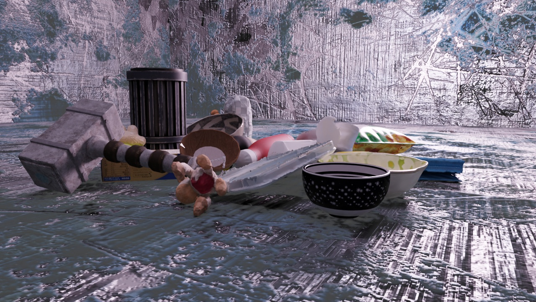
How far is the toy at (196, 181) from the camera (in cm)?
57.9
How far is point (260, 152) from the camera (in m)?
0.853
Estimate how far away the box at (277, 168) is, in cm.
66.6
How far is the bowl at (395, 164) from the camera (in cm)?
68.0
